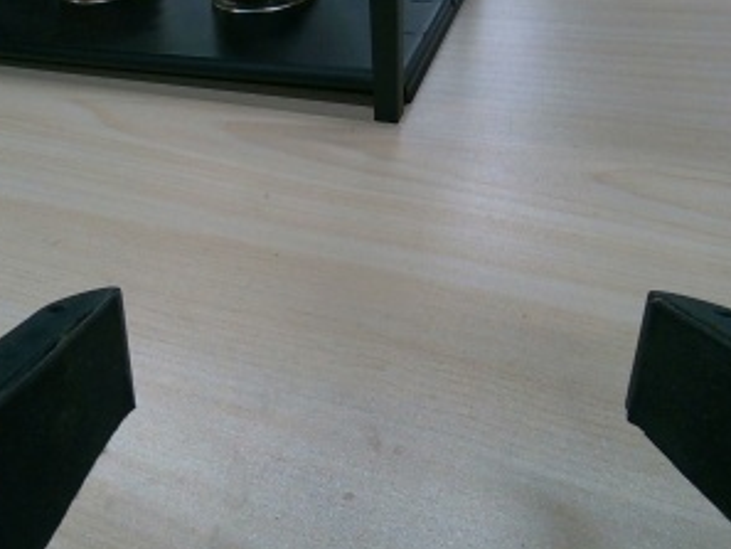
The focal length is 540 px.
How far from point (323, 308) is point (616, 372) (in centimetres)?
7.8

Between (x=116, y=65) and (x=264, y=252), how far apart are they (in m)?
0.15

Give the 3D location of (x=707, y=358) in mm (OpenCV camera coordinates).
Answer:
(47, 12, 78)

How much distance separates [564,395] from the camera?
0.13m

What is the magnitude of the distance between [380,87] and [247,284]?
0.10 metres

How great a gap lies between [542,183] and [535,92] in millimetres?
62

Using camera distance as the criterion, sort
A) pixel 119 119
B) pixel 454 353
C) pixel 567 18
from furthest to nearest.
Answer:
pixel 567 18, pixel 119 119, pixel 454 353

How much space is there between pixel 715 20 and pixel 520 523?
27.1 centimetres

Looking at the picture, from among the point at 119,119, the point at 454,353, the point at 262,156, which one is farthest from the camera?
the point at 119,119

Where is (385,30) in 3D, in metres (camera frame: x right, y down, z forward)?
(0.007, -0.087, 0.192)

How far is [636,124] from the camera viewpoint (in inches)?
8.30

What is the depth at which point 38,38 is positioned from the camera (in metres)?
0.28

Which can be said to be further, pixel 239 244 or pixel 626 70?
pixel 626 70

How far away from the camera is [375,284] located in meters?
0.16

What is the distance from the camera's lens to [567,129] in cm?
21.1

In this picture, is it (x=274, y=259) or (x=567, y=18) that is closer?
(x=274, y=259)

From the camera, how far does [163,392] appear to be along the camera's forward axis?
136 mm

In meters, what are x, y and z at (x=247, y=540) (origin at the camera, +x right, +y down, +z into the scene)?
(-0.025, 0.057, 0.112)

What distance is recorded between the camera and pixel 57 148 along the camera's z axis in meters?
0.22

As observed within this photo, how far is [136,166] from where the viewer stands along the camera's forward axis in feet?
0.67

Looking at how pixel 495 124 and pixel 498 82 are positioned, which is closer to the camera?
pixel 495 124

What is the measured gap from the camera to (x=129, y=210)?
0.19 metres

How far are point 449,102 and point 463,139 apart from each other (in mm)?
28
